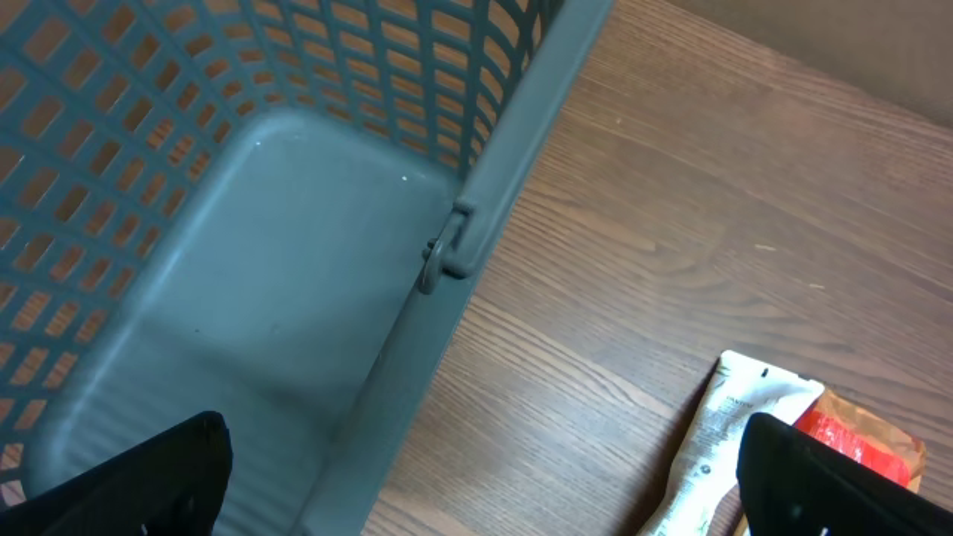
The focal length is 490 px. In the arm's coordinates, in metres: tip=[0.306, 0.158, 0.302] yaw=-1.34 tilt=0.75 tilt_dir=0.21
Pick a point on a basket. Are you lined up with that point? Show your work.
Basket: at (259, 143)
Going straight down, the gripper lands at: (467, 422)
Offset right in the image ≈ -0.189 m
Offset up in the image ≈ 0.233 m
Image right, in the arm's axes = (cos(yaw), sin(yaw)) = (cos(-1.34), sin(-1.34)) = (0.229, -0.973)
Image up, in the arm's axes = (-sin(yaw), cos(yaw)) = (0.973, 0.229)
Move = offset right × image right + offset up × image up = -0.189 × (0.229, -0.973) + 0.233 × (0.973, 0.229) = (0.183, 0.237) m
New position = tip + move = (0.306, 0.158) + (0.183, 0.237) = (0.489, 0.395) m
Distance to move = √(0.183² + 0.237²) = 0.299 m
Lined up (within 0.02 m)? 0.299 ≥ 0.02, so no
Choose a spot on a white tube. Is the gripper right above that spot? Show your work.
White tube: at (752, 387)
Going straight down, the gripper lands at: (467, 422)
Offset right in the image ≈ 0.218 m
Offset up in the image ≈ 0.027 m
Image right, in the arm's axes = (cos(yaw), sin(yaw)) = (cos(-1.34), sin(-1.34)) = (0.229, -0.973)
Image up, in the arm's axes = (-sin(yaw), cos(yaw)) = (0.973, 0.229)
Move = offset right × image right + offset up × image up = 0.218 × (0.229, -0.973) + 0.027 × (0.973, 0.229) = (0.076, -0.206) m
New position = tip + move = (0.306, 0.158) + (0.076, -0.206) = (0.382, -0.048) m
Distance to move = √(0.076² + (-0.206)²) = 0.220 m
Lined up (within 0.02 m)? 0.220 ≥ 0.02, so no
